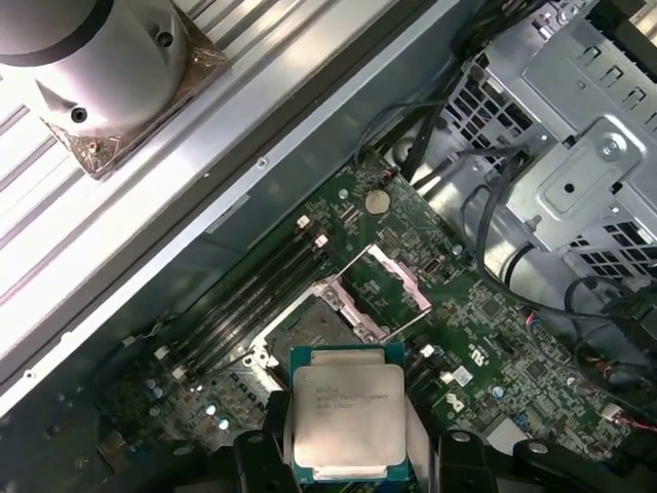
Looking through the camera, the cpu at (347, 420) is about 0.153 m away.
In this image, the depth of the point at (215, 60) is roughly 0.354 m.
The point at (472, 100) is at a depth of 0.289 m.
From the viewpoint of this photo, the point at (383, 197) is 0.322 m away.
